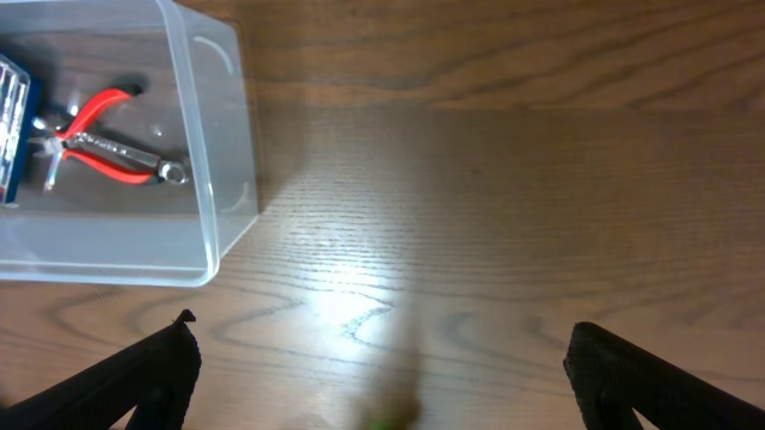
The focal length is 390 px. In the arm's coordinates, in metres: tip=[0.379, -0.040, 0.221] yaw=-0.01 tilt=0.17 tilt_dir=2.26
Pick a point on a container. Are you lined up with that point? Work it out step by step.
Container: pixel (104, 232)
Spot straight below the gripper: (411, 171)
Error right in the picture: about -0.280 m
Error up in the picture: about -0.063 m
Picture right, in the arm's axes = (cos(yaw), sin(yaw)) = (cos(-0.01), sin(-0.01)) = (1.000, -0.010)
Picture up, in the arm's axes = (-sin(yaw), cos(yaw)) = (0.010, 1.000)
Move = error right * picture right + error up * picture up = -0.280 * (1.000, -0.010) + (-0.063) * (0.010, 1.000) = (-0.281, -0.060) m
Target = tip + move = (0.379, -0.040) + (-0.281, -0.060) = (0.098, -0.100) m
Length of the move = sqrt((-0.281)^2 + (-0.060)^2) = 0.287 m
Lined up (within 0.02 m)? 0.287 >= 0.02, so no
